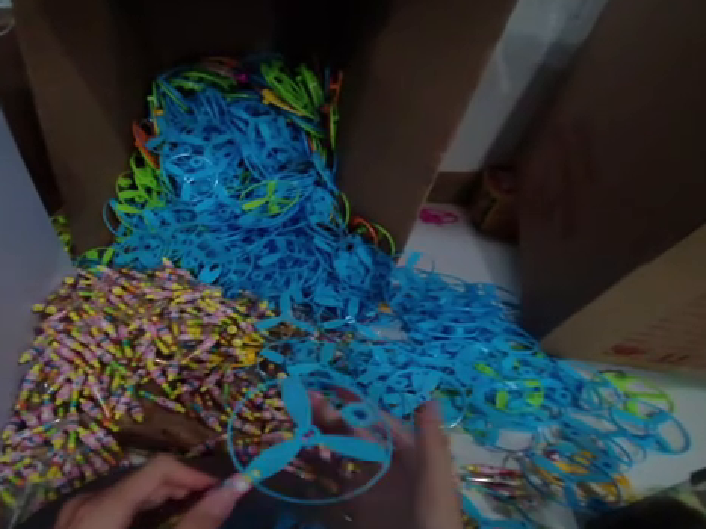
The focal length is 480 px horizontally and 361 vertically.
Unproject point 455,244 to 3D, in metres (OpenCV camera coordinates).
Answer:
(0.194, -0.047, 1.088)

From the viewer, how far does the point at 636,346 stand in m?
0.718

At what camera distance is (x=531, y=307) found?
0.862m

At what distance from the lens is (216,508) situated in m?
0.213

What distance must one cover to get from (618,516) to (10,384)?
628mm

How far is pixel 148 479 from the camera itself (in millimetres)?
208

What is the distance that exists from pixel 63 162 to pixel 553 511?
30.74 inches

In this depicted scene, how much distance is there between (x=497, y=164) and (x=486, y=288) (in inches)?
16.17

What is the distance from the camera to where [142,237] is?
707mm

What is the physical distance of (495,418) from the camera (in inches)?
23.80

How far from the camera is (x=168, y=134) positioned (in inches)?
30.01

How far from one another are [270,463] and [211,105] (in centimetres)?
76.9

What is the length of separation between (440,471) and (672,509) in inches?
12.72

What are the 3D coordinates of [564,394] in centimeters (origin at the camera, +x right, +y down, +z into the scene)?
(25.5, 22.3, 67.1)

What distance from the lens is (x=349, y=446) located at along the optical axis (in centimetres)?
26.9

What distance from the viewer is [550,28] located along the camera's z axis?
1.024 m

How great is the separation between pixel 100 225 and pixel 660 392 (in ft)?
2.839

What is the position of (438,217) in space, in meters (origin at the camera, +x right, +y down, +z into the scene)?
(0.170, -0.129, 1.164)
